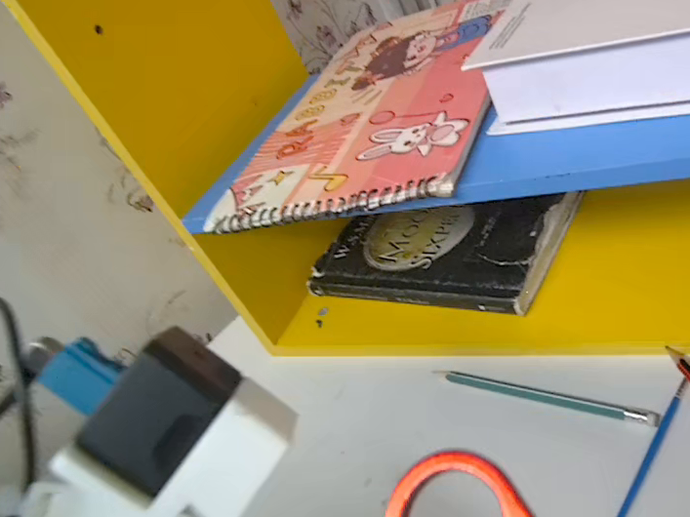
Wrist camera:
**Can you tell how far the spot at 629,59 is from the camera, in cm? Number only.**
32.6

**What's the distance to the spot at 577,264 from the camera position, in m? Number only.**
0.476

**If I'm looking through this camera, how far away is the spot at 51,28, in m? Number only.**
0.460

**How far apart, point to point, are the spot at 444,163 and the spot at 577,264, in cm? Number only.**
15.8

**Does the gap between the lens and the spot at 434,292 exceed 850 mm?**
No.

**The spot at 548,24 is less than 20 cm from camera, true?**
No.

